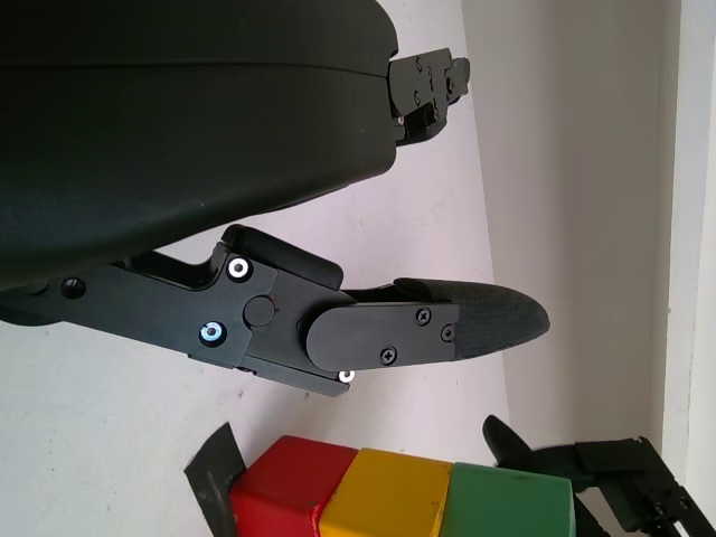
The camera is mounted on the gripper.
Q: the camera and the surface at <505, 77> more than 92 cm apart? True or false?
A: False
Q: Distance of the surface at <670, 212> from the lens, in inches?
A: Maybe 15.6 in.
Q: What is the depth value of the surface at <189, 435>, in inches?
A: Estimated at 7.1 in.
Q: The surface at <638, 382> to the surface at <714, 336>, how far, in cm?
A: It comes to 9.2 cm.
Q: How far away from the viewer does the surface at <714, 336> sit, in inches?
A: I'd estimate 16.7 in.
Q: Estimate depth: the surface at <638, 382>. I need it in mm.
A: Roughly 484 mm from the viewpoint.
